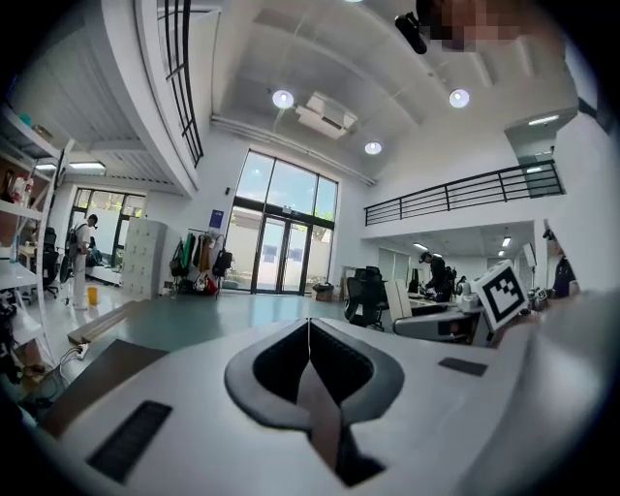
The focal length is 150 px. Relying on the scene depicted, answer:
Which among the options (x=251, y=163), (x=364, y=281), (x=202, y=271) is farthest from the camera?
(x=251, y=163)

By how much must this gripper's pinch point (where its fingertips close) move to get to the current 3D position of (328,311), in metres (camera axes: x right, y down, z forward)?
(0.500, 1.611, 3.515)

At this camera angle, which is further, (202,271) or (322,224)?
(322,224)

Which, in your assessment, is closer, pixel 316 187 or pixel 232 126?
pixel 232 126

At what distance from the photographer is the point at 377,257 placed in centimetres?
630.3

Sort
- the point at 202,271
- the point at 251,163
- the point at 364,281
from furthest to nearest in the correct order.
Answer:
the point at 251,163 → the point at 202,271 → the point at 364,281

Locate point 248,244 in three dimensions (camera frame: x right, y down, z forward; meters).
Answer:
(-1.827, -0.094, 4.214)

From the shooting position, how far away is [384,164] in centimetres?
516.7

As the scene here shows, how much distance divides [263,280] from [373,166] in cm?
639.1

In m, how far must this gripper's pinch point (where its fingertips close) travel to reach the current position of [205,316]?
3.049

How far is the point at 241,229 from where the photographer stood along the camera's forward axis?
4.127 m

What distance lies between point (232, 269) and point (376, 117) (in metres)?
6.857

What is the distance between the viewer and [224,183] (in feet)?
11.889

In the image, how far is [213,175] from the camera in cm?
347.2

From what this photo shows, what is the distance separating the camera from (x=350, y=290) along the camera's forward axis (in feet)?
7.153

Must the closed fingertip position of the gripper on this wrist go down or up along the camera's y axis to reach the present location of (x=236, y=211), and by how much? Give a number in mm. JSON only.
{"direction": "up", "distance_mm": 1133}

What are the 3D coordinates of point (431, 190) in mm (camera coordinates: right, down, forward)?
(3716, -1750, 3538)

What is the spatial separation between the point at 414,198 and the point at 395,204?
70.3 centimetres

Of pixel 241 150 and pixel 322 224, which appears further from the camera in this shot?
pixel 322 224

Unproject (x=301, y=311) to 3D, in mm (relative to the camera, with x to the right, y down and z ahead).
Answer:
(-185, 1554, 3398)

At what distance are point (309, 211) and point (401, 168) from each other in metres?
3.808

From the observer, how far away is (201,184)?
3.316m

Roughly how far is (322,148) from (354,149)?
157.2cm

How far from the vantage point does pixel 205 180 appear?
3.364 metres

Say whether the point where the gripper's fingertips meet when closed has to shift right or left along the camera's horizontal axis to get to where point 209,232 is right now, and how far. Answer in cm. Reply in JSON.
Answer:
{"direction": "left", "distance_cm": 249.8}

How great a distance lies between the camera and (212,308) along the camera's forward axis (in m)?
2.577

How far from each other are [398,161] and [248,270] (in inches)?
257.41
